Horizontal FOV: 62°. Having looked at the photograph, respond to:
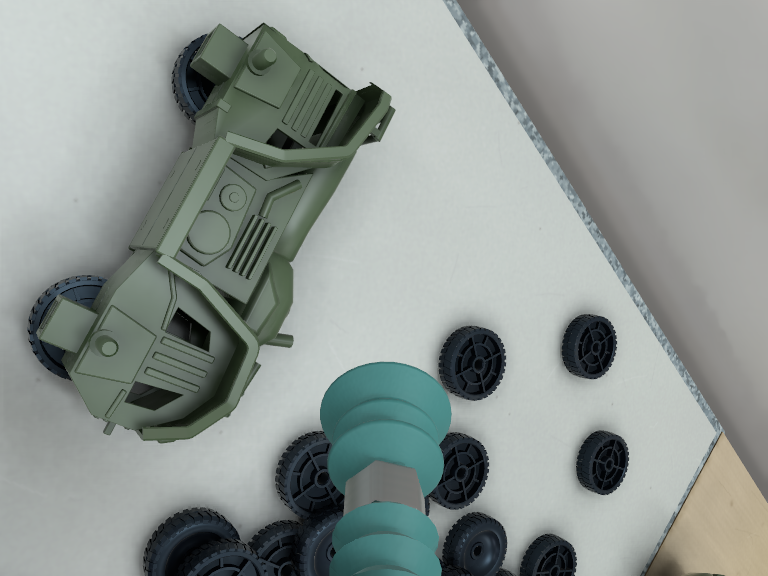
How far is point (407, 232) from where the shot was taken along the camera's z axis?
0.343 m

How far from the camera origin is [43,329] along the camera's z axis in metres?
0.220

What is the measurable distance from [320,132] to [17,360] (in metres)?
0.152

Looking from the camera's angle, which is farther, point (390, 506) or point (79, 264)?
point (79, 264)

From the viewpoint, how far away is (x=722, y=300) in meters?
0.471

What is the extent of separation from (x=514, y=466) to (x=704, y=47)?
25.7cm

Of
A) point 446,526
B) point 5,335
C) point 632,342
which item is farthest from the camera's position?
point 632,342

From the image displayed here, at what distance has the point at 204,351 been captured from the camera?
24.2 cm

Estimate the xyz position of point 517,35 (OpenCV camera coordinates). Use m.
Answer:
(0.082, -0.156, 0.398)

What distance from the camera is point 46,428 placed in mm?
257

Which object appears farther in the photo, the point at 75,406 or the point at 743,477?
the point at 743,477

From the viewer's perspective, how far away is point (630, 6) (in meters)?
0.335

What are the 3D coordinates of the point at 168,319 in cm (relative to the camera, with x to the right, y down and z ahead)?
(-7.8, 1.1, 23.3)

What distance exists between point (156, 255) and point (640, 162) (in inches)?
12.46

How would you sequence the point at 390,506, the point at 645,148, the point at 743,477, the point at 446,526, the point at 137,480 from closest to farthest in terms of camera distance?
the point at 390,506 → the point at 137,480 → the point at 446,526 → the point at 645,148 → the point at 743,477

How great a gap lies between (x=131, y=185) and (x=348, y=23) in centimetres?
13.2

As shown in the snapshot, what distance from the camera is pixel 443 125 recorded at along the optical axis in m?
0.350

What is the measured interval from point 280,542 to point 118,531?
7.3 centimetres

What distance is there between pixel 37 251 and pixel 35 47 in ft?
0.254

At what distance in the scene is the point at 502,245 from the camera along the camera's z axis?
38.1 centimetres

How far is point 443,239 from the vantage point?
35.7cm

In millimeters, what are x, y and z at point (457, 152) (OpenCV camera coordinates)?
(41, -75, 357)

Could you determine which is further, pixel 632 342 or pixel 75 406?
pixel 632 342
